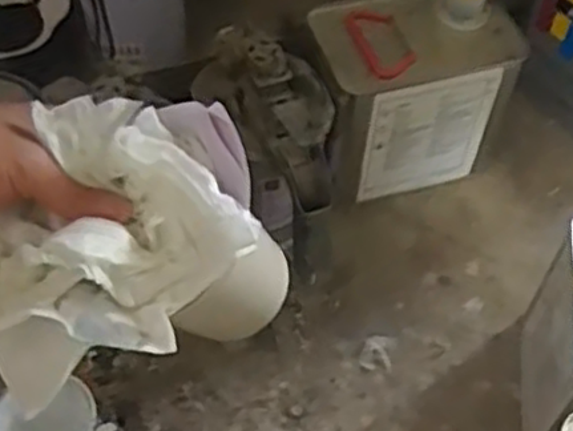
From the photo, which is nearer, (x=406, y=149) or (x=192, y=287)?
(x=192, y=287)

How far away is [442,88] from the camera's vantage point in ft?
2.357

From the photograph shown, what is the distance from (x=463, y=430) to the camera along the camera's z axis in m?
0.689

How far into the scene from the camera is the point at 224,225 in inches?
15.62

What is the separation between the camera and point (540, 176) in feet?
2.776

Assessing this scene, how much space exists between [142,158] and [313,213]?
274 millimetres

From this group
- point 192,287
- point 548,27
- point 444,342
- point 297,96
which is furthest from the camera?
point 548,27

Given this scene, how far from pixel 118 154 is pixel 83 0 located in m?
0.373

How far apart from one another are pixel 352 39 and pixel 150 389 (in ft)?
1.097

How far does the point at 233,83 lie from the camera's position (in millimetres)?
690

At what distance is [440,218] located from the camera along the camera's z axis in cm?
81.2

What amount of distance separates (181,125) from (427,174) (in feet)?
1.360

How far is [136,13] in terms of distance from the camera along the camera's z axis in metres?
0.756

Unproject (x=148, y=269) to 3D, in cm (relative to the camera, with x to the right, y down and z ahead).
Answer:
(-6.5, 2.5, 40.6)

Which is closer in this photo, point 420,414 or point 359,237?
point 420,414

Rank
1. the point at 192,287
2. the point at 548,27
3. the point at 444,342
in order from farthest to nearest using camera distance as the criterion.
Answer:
the point at 548,27
the point at 444,342
the point at 192,287

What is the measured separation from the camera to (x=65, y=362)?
382mm

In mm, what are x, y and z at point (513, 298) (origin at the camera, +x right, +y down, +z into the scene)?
(206, 75, 764)

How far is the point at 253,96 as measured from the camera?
685mm

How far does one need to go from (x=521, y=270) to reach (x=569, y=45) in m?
0.230

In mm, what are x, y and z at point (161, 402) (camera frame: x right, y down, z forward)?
(-100, 151, 693)

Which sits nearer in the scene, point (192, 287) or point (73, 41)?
point (192, 287)

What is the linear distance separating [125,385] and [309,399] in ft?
0.492
